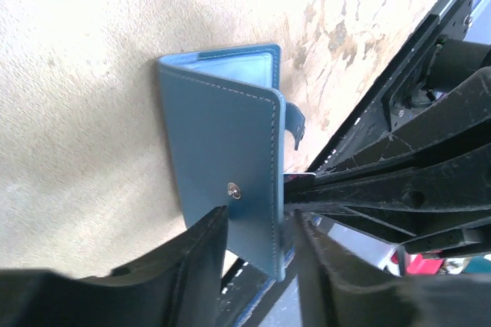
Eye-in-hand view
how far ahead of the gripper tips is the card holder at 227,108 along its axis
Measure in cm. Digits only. 1.6
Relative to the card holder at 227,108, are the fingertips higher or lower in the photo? lower
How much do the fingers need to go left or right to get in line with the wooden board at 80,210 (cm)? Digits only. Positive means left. 9.0
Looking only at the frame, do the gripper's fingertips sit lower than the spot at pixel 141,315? no
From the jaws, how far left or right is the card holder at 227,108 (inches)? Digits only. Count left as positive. 0.5
